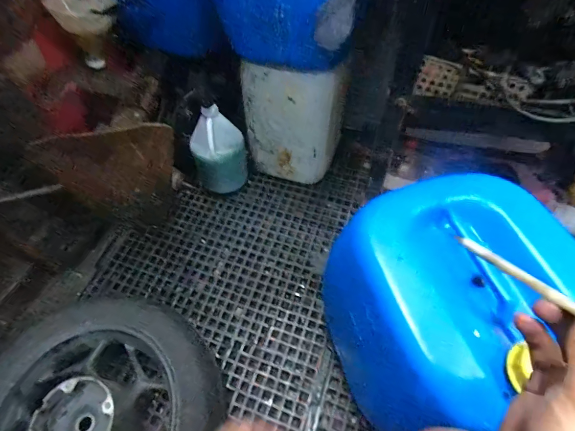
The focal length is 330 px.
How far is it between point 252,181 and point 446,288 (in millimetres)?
696

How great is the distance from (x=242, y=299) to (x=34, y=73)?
698mm

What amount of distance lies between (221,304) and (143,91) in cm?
56.5

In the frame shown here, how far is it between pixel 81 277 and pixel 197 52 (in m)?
0.67

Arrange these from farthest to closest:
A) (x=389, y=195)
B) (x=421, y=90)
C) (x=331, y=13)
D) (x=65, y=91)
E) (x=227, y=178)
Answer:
(x=227, y=178)
(x=65, y=91)
(x=421, y=90)
(x=331, y=13)
(x=389, y=195)

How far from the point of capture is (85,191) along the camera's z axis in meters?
0.72

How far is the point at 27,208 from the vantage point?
0.60 metres

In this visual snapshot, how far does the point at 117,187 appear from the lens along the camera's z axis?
0.79m

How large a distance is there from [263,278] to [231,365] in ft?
0.74

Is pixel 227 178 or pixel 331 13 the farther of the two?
pixel 227 178

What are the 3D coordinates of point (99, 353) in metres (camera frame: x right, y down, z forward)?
(-0.393, 0.288, 0.667)

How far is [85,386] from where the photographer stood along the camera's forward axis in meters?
0.59

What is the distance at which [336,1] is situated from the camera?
566mm

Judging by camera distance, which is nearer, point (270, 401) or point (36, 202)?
point (36, 202)

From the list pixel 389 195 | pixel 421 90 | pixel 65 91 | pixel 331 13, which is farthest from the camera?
pixel 65 91

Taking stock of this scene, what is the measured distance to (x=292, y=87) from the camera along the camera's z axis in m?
0.74

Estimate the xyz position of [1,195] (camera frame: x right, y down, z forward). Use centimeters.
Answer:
(-48.5, -3.3, 52.9)

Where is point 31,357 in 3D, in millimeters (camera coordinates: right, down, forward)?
(-504, 280, 620)

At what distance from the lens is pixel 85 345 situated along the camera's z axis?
2.193 feet

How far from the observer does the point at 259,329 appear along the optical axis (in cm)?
78.7

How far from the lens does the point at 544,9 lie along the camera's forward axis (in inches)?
22.60

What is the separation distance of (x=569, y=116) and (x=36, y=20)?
3.352 feet

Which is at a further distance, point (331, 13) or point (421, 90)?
point (421, 90)
